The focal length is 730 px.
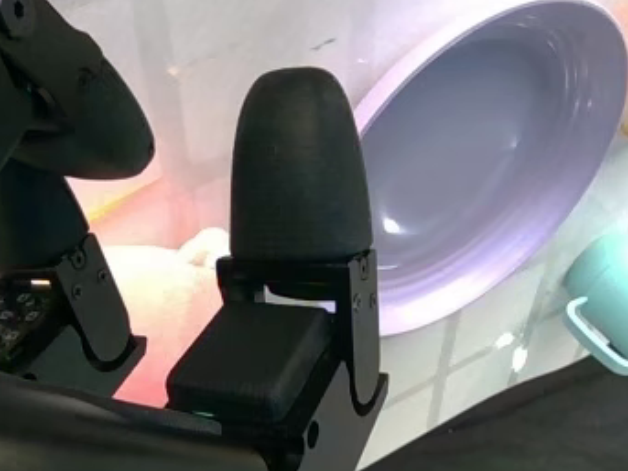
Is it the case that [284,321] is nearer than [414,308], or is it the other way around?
[284,321]

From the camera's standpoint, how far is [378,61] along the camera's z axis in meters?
0.314

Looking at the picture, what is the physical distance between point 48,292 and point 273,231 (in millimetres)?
45

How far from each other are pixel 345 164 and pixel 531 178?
30.2 centimetres

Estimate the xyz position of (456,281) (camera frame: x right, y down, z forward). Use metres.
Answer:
(0.084, 0.028, 0.432)

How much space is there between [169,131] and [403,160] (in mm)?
131

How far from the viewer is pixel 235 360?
0.392ft

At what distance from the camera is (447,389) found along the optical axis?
22.12 inches

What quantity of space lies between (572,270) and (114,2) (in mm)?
416

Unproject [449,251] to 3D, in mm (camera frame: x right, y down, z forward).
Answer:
(79, 10, 428)

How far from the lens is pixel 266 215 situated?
141mm

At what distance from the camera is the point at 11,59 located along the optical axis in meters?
0.087

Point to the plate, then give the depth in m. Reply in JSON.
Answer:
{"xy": [517, 147], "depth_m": 0.405}

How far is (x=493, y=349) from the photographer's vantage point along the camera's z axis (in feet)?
1.842

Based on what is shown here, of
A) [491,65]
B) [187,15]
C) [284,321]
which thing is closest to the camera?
[284,321]

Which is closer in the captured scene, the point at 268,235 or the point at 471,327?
the point at 268,235

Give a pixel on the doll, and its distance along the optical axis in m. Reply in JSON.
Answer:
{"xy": [162, 290], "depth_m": 0.247}

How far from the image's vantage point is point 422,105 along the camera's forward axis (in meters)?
0.345

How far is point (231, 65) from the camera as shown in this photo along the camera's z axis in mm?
274
